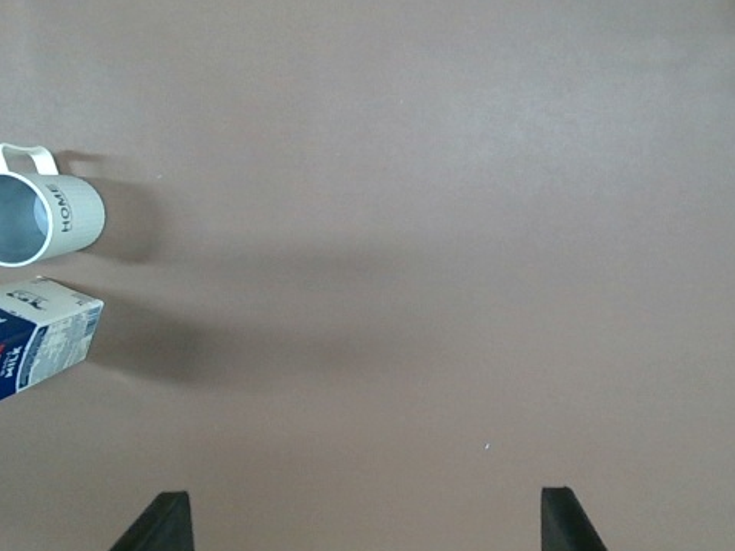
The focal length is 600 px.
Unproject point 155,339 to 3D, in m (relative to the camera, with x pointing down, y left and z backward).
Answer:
(0.069, 0.224, -0.645)

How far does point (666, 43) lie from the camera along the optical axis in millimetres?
543

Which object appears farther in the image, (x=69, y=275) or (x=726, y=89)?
(x=69, y=275)

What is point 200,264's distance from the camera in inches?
24.64

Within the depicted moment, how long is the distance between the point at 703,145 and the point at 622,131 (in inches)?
3.18

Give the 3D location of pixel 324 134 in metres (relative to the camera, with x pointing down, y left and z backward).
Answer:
(-0.139, 0.042, -0.591)

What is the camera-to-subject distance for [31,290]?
59.1 cm

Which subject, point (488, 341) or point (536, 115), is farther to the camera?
point (488, 341)

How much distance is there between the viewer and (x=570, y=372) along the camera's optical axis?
23.86 inches

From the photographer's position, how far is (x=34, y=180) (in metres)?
0.537

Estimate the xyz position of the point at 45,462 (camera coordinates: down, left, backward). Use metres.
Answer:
(0.210, 0.360, -0.684)

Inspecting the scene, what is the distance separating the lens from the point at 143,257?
63.1cm

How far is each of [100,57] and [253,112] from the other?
6.28 inches

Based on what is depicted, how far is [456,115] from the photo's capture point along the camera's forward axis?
57.5 centimetres

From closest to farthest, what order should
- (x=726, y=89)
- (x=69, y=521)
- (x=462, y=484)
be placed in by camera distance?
1. (x=726, y=89)
2. (x=462, y=484)
3. (x=69, y=521)

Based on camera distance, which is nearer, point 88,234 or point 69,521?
point 88,234

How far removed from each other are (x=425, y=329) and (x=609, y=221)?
0.215 meters

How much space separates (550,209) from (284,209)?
266mm

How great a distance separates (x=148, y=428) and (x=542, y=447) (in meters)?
0.430

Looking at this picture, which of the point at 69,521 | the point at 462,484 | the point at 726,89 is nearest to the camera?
the point at 726,89

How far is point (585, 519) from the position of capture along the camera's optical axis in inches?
5.00

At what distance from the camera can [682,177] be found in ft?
1.844

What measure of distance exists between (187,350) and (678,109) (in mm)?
553
